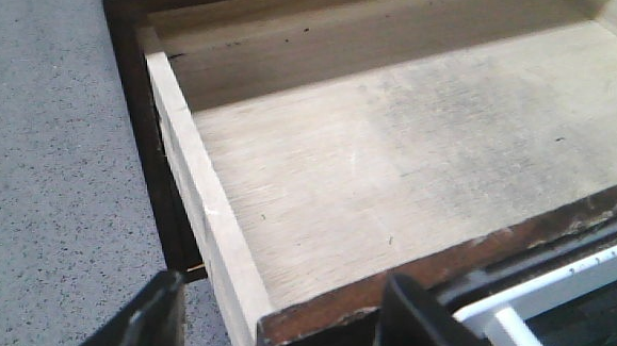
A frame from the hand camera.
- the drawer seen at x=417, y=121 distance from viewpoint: 308 mm
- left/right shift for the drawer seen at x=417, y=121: right 81 mm
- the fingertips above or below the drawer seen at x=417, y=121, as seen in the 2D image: below
